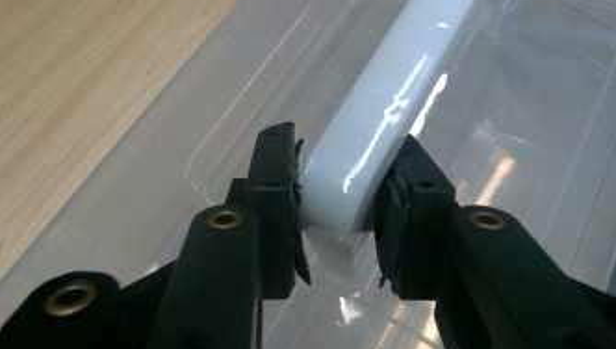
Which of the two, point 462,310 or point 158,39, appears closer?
point 462,310

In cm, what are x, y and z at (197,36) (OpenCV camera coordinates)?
(-10.0, -12.5, 36.0)

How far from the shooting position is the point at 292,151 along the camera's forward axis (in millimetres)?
100

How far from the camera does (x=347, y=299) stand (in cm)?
30.6

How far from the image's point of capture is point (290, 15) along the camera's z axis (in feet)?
1.23

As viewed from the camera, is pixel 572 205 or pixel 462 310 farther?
pixel 572 205

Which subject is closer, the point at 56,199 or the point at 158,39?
the point at 56,199

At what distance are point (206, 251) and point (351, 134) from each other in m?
0.04

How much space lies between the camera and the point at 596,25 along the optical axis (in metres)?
0.40

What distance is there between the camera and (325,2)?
1.256 ft

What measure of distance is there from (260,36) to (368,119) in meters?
0.30

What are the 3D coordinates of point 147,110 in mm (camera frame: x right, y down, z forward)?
(-135, -54, 335)

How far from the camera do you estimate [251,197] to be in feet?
0.27

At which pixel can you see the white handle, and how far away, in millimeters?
[410,80], 99 millimeters

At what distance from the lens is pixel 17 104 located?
327mm

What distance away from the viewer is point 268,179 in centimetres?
8.5

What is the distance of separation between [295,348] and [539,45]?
1.158 ft

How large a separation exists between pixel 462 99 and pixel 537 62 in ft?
0.29
